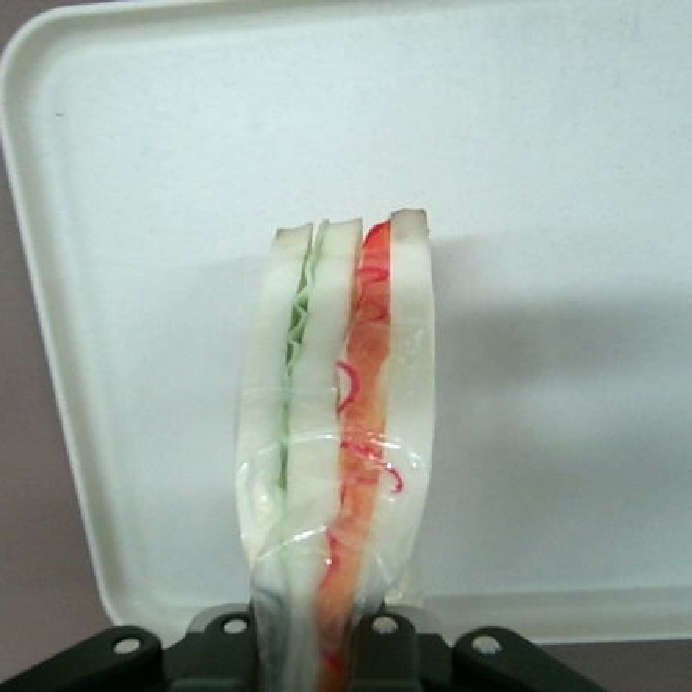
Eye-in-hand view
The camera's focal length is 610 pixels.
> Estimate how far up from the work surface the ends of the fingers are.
about 101 mm
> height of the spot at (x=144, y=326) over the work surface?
about 0 mm
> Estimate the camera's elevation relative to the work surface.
about 245 mm
